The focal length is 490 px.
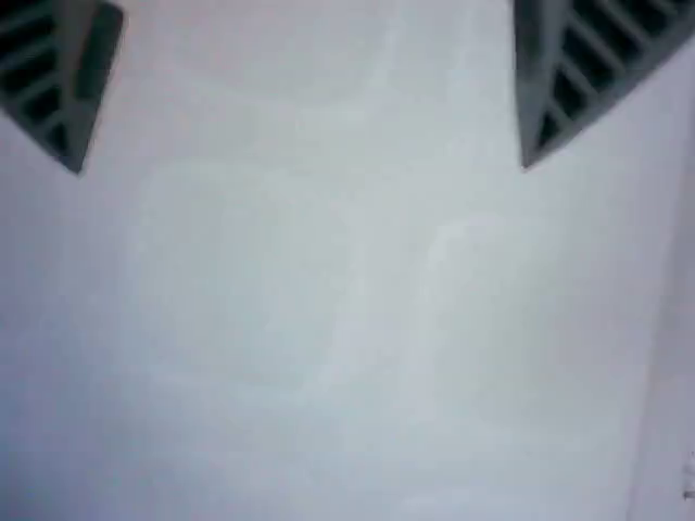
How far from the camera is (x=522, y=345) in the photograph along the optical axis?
245 mm

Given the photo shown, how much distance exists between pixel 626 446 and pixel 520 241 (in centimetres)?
10.9

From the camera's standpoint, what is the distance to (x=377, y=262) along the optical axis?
0.257 m

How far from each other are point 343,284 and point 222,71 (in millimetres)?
143

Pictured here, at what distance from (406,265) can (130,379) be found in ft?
0.503

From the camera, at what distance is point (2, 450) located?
0.249m

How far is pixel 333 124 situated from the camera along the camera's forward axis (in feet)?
0.902

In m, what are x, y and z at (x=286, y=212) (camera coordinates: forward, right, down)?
(0.266, -0.033, -0.026)

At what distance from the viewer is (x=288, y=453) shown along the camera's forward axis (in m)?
0.241

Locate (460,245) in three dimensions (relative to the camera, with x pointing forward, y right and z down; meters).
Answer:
(0.256, 0.059, -0.008)

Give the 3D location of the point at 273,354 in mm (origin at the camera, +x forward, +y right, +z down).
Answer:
(251, -38, 48)

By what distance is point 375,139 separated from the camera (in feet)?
0.892

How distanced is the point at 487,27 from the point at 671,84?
10.5 centimetres

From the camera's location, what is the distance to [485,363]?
0.244 m

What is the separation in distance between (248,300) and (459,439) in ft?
0.415

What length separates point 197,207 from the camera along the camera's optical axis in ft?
0.883

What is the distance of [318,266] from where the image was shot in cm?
25.9

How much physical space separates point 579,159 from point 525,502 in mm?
175
